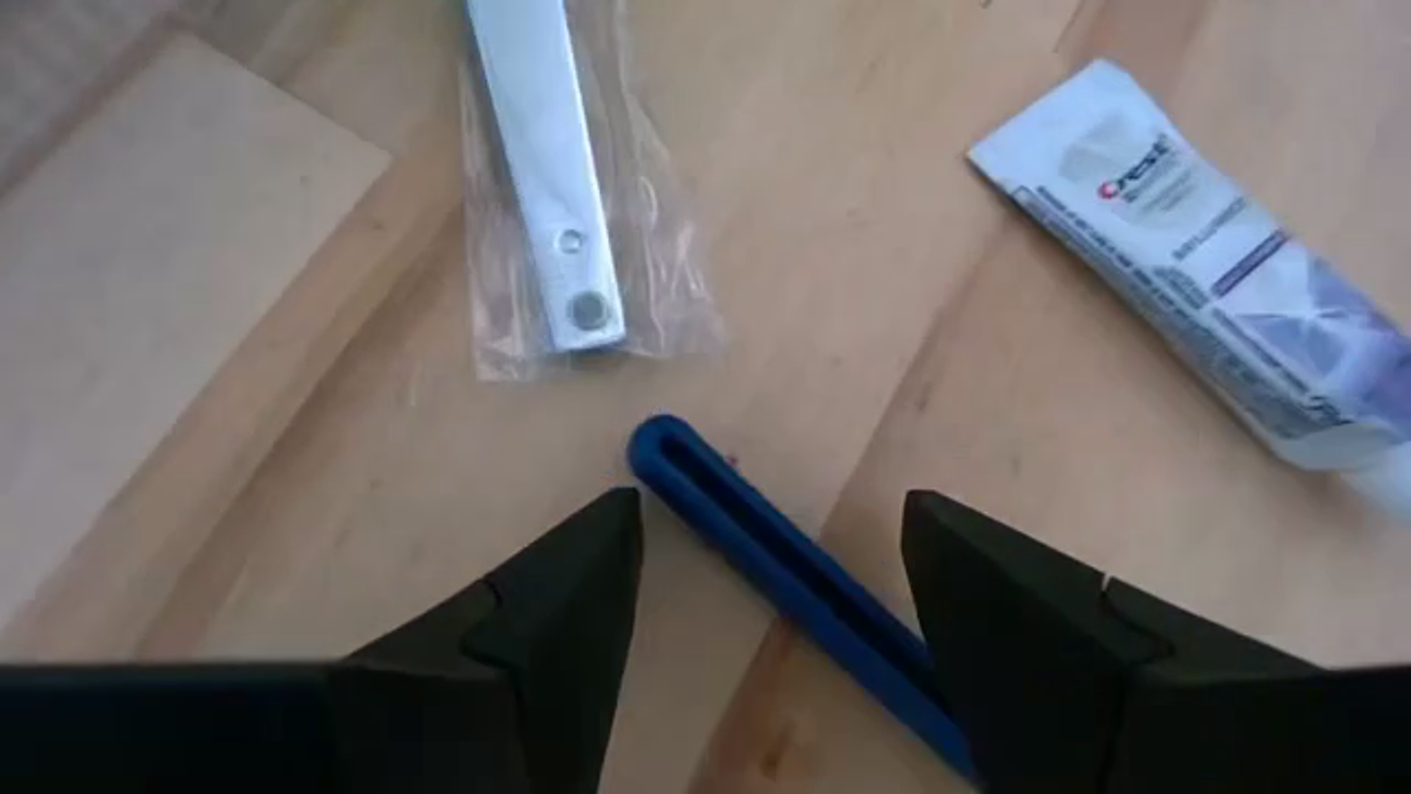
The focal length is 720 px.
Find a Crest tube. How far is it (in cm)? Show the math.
Location: (1202, 232)
Edges: (1166, 339), (1277, 222)
Apparent size = sqrt((1277 - 1166)**2 + (339 - 222)**2) = 161 px
True size ~ 2.8 cm
Distance = focal length * true size / apparent size = 720 * 2.8 / 161 = 12.5 cm
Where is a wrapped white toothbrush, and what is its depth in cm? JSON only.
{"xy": [552, 179], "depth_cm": 11.5}
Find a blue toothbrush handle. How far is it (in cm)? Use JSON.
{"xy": [750, 541], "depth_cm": 10.9}
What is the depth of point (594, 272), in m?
0.11
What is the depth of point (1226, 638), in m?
0.06
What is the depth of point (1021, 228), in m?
0.13
